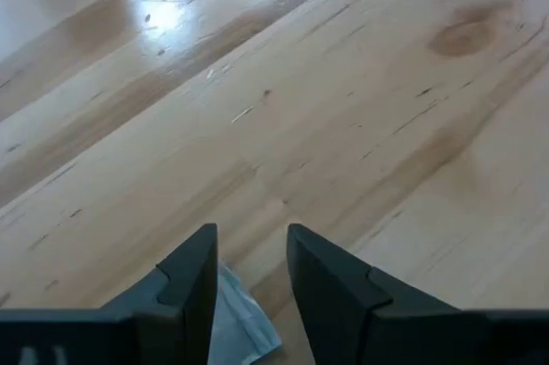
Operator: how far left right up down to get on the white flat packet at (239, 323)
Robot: 6 millimetres to the left / 20 millimetres down
